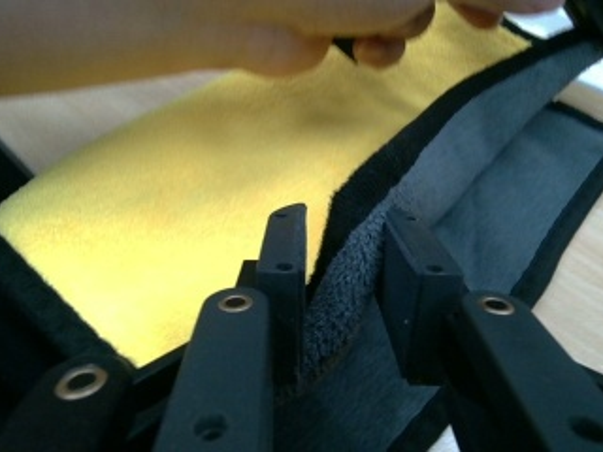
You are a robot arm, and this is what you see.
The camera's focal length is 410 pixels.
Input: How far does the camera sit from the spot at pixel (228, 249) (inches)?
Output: Estimated at 6.7 inches.
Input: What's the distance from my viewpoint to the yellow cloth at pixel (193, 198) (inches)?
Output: I'd say 7.3 inches.
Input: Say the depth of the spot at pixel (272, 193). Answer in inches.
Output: Close to 7.5 inches.
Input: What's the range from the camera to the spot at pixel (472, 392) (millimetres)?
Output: 62 millimetres, roughly.
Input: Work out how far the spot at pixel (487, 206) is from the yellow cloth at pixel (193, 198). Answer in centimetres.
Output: It's about 14.1 centimetres.
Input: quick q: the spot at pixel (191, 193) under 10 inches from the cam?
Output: yes
